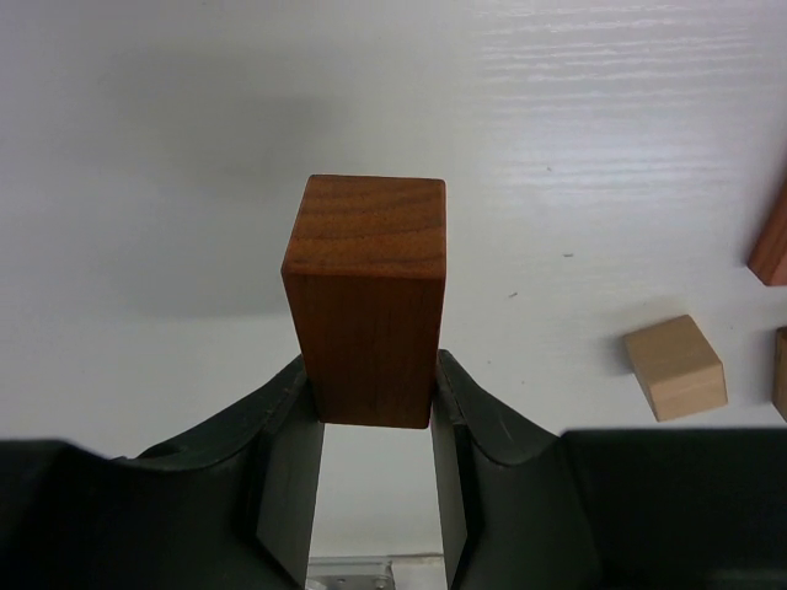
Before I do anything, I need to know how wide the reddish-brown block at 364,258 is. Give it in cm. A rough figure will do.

3

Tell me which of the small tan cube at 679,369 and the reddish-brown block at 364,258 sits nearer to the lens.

reddish-brown block

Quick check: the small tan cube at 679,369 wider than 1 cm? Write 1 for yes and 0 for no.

1

